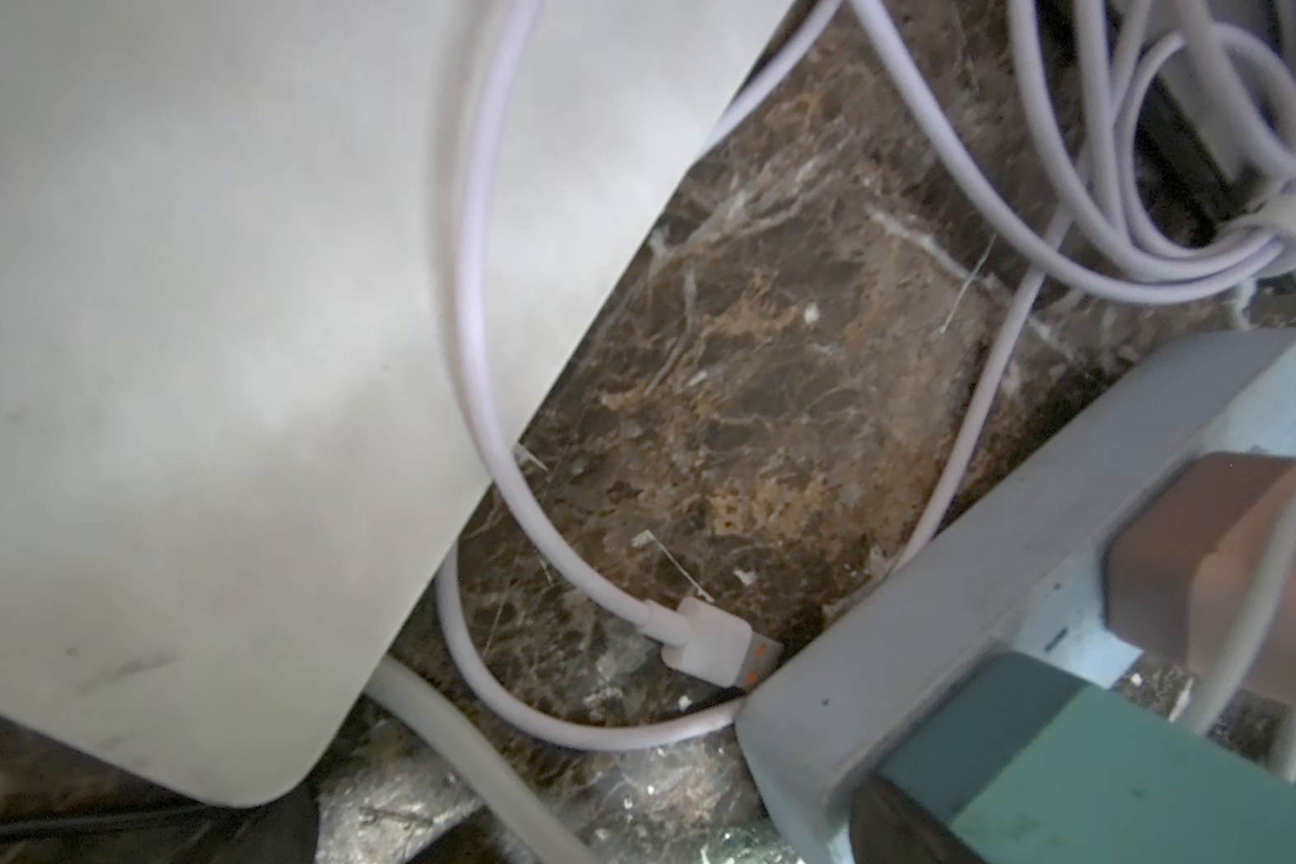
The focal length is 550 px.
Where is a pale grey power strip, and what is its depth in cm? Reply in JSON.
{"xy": [1001, 586], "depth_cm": 10.8}
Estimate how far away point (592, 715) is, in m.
0.115
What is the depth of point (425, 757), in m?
0.104
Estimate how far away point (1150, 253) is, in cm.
13.9
